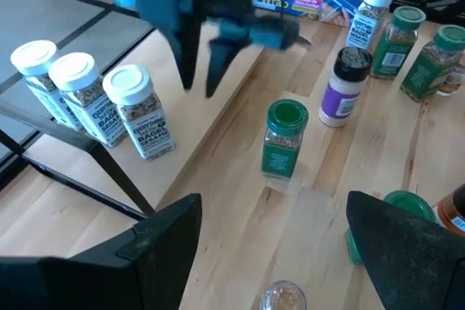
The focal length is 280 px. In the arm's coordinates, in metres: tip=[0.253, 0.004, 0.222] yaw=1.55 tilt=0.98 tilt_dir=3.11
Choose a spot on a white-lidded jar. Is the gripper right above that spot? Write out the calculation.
White-lidded jar: pixel (34, 56)
Spot straight below the gripper: (253, 304)
Gap right in the picture ≈ -0.229 m
Gap up in the picture ≈ 0.205 m
Picture right, in the arm's axes = (cos(yaw), sin(yaw)) = (cos(1.55), sin(1.55)) = (0.021, 1.000)
Picture up, in the arm's axes = (-sin(yaw), cos(yaw)) = (-1.000, 0.021)
Move = gap right * picture right + gap up * picture up = -0.229 * (0.021, 1.000) + 0.205 * (-1.000, 0.021) = (-0.210, -0.225) m
Target = tip + move = (0.253, 0.004) + (-0.210, -0.225) = (0.043, -0.221) m
Distance to move = sqrt((-0.210)^2 + (-0.225)^2) = 0.308 m
Lined up (within 0.02 m)? 0.308 >= 0.02, so no
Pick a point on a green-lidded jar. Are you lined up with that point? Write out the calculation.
Green-lidded jar: pixel (287, 114)
Spot straight below the gripper: (253, 304)
Gap right in the picture ≈ 0.035 m
Gap up in the picture ≈ 0.165 m
Picture right, in the arm's axes = (cos(yaw), sin(yaw)) = (cos(1.55), sin(1.55)) = (0.021, 1.000)
Picture up, in the arm's axes = (-sin(yaw), cos(yaw)) = (-1.000, 0.021)
Move = gap right * picture right + gap up * picture up = 0.035 * (0.021, 1.000) + 0.165 * (-1.000, 0.021) = (-0.164, 0.038) m
Target = tip + move = (0.253, 0.004) + (-0.164, 0.038) = (0.089, 0.042) m
Distance to move = sqrt((-0.164)^2 + 0.038^2) = 0.168 m
Lined up (within 0.02 m)? 0.168 >= 0.02, so no
